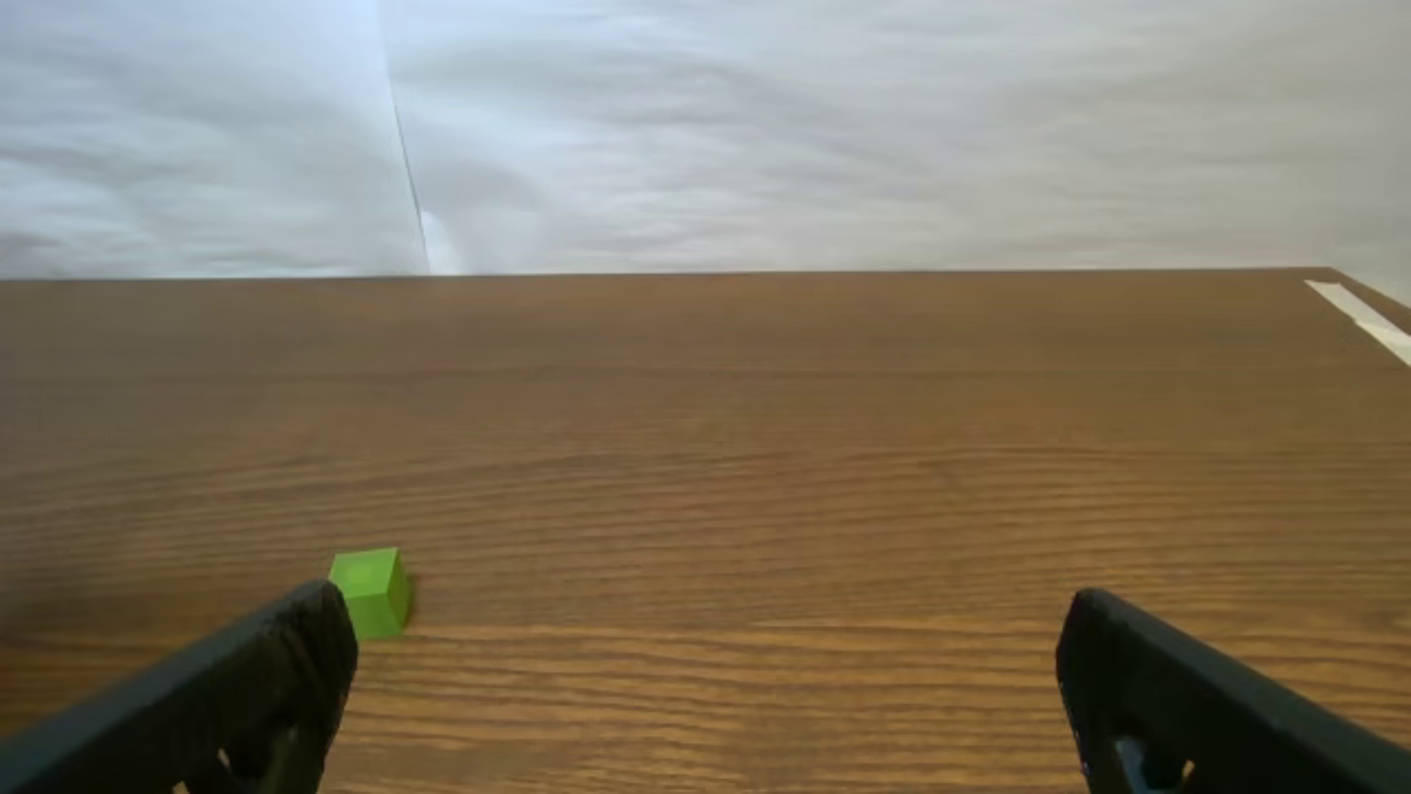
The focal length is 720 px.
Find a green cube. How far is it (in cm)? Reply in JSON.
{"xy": [371, 594], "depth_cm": 29.2}
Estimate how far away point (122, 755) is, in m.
0.062
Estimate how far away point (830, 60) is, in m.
0.534
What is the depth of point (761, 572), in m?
0.336
